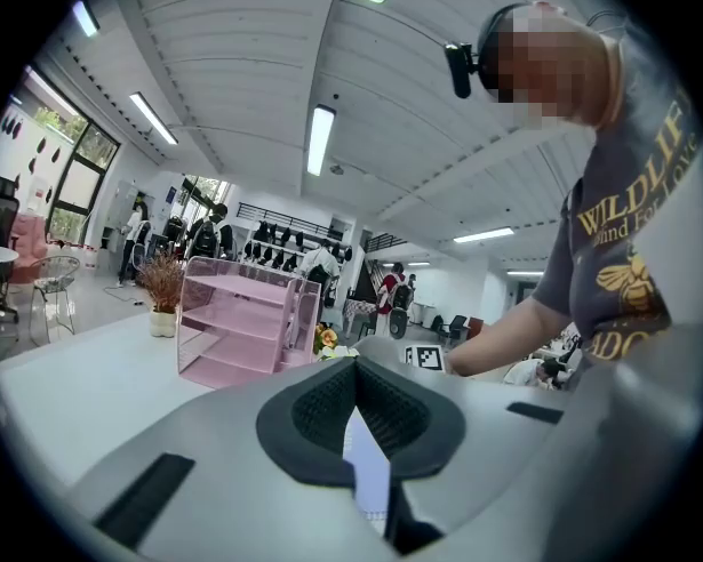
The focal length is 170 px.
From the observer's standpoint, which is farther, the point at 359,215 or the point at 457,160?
the point at 359,215

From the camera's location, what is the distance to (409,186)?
256.3 centimetres

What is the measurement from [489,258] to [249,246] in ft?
19.63

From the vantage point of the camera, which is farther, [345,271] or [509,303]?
[509,303]

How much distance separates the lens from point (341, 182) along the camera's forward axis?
116.74 inches

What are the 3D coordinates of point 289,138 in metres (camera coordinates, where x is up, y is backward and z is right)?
(2.045, -1.978, -0.898)

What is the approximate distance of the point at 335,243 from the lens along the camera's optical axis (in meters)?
3.31

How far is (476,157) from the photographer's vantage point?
1449 millimetres

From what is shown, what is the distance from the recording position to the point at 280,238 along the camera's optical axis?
9.924 feet

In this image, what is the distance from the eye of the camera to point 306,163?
8.188ft

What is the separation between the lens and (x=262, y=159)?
8.380 ft

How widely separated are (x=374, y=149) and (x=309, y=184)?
179.0 cm

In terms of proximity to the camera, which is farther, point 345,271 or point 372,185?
point 345,271

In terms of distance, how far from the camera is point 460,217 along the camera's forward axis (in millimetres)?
2987

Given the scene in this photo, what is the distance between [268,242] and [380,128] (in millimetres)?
2554

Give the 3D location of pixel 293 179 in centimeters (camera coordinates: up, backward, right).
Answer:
(208.7, -316.1, -121.2)

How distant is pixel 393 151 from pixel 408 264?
497.8 cm

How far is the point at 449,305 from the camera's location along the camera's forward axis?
499.5 cm

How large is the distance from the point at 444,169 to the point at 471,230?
2007 mm

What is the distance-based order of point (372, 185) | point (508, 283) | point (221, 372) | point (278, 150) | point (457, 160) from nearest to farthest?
point (221, 372)
point (457, 160)
point (278, 150)
point (372, 185)
point (508, 283)

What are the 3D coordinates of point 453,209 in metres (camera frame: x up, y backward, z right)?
(1.338, -2.805, 1.905)

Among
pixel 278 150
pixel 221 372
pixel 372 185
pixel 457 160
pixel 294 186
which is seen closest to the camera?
pixel 221 372

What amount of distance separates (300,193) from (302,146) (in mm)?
1437
